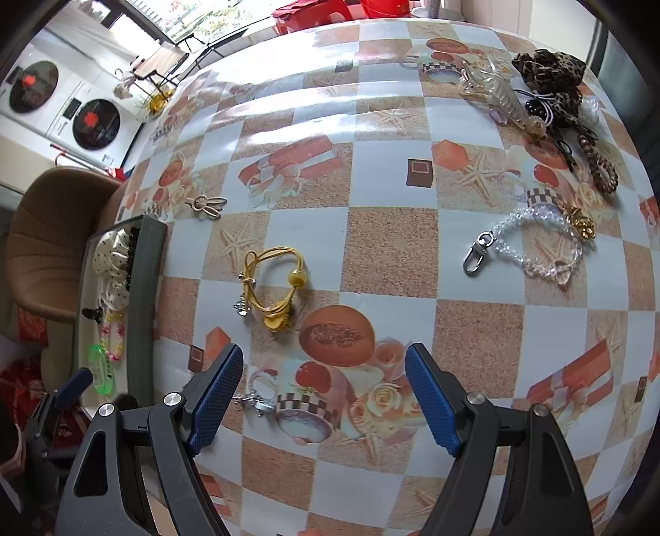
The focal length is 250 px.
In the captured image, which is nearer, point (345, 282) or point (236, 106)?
point (345, 282)

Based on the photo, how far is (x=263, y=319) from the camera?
18.8 cm

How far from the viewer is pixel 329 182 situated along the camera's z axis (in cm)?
19.2

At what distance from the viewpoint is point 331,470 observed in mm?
150

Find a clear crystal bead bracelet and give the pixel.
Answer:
[536, 243]

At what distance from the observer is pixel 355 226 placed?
178 mm

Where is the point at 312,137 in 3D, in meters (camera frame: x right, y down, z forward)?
(-0.011, -0.132, 0.207)

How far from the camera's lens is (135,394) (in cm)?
19.3

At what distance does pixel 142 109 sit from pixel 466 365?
9.086 feet

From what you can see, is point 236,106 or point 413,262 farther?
point 236,106

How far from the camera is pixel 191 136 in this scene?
0.275 metres

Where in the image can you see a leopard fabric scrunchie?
(551, 83)

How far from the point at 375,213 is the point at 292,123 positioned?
137 millimetres

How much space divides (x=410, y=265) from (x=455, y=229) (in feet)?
0.138

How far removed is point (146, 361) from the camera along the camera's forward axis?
21.5 centimetres

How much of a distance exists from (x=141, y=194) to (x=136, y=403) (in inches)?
12.27

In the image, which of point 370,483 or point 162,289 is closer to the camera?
point 370,483

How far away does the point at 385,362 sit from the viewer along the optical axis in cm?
15.5

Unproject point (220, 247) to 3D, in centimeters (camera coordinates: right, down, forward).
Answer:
(-9.3, -3.1, 21.5)

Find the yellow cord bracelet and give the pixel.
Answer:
(274, 285)
